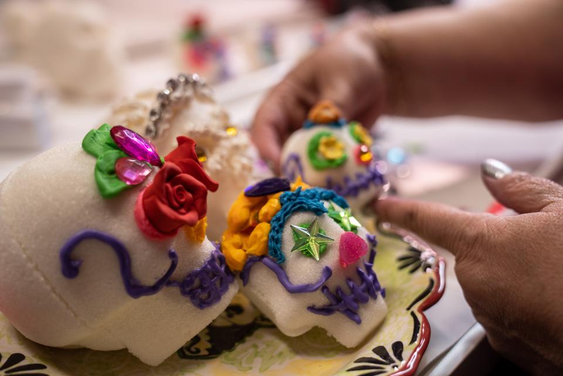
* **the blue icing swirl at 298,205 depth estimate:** 339 millimeters
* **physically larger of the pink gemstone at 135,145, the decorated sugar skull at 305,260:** the decorated sugar skull
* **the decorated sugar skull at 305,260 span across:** 56 millimeters
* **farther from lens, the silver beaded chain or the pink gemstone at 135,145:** the silver beaded chain
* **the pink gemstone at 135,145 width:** 9 millimeters
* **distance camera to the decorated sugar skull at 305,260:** 332 millimeters
